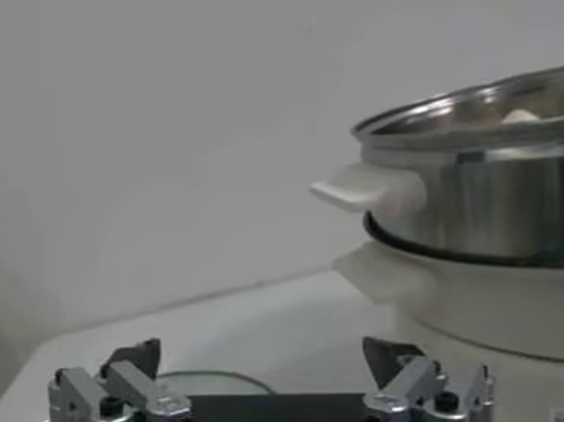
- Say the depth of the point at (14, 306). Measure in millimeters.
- approx. 680 millimeters
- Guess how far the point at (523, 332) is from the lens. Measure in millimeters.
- approx. 275 millimeters
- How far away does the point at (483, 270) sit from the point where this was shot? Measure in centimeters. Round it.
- approx. 27 centimeters
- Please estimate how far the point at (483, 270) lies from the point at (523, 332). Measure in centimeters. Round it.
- approx. 4 centimeters
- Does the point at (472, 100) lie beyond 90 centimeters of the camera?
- no
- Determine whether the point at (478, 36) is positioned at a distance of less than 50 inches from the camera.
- yes
